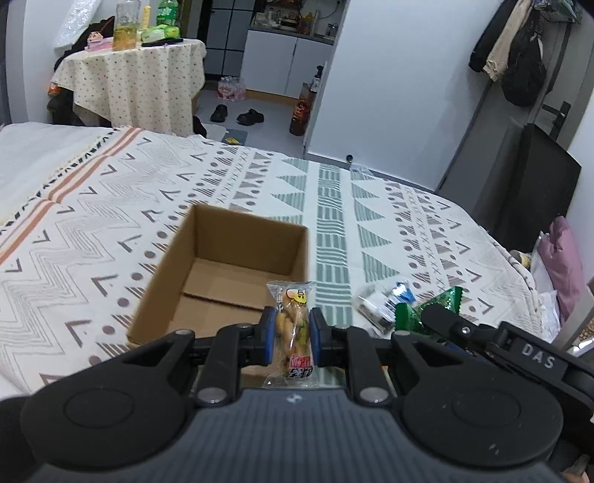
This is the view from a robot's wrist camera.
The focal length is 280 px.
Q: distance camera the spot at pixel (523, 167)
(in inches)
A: 22 in.
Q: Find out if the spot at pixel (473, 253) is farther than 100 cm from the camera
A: No.
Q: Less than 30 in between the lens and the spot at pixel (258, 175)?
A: Yes.
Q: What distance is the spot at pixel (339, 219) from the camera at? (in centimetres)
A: 54 cm.
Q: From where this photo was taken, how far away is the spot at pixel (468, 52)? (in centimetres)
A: 100 cm.
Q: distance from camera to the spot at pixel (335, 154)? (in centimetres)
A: 161 cm.
